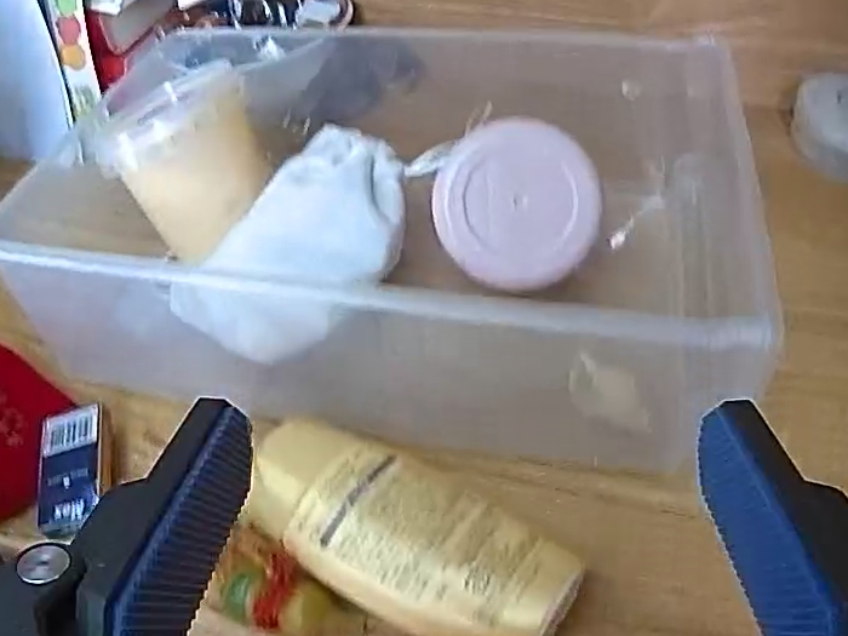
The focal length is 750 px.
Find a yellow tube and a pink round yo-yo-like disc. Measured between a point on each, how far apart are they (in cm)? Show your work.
Yellow tube: pixel (397, 538), depth ≈ 18.8 cm
Pink round yo-yo-like disc: pixel (519, 199), depth ≈ 26.2 cm
Gap in the image plane ≈ 10.0 cm
Depth gap = 26.2 - 18.8 = 7.4 cm
Straight-line distance = √(gap in the image plane² + depth gap²) = √(10.0² + 7.4²) = 12.4 cm
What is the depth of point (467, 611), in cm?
17.3
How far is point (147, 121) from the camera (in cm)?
26.7
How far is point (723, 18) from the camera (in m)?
0.37
